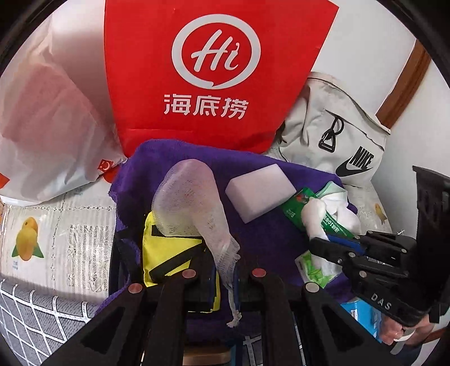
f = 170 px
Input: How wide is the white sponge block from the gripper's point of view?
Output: 5.3 cm
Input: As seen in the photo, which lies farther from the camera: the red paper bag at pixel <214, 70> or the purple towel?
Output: the purple towel
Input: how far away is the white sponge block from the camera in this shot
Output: 20.1 cm
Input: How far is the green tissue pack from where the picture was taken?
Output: 22.8 cm
